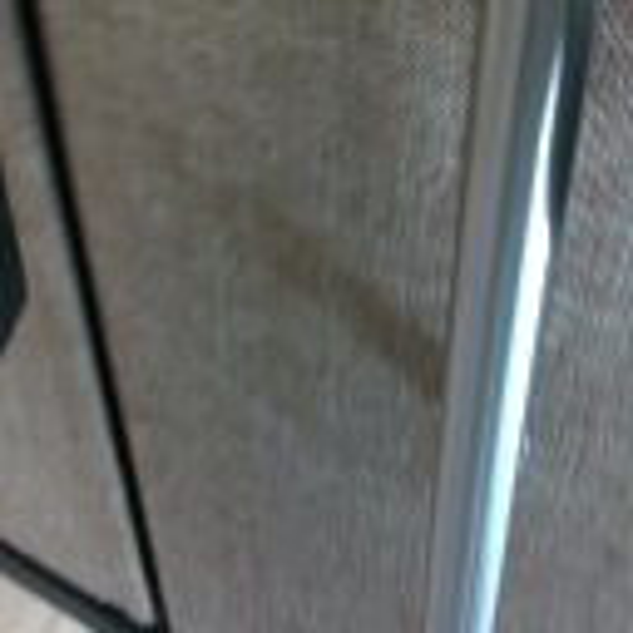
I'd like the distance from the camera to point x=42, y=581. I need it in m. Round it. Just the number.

0.24

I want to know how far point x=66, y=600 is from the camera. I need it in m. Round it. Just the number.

0.24

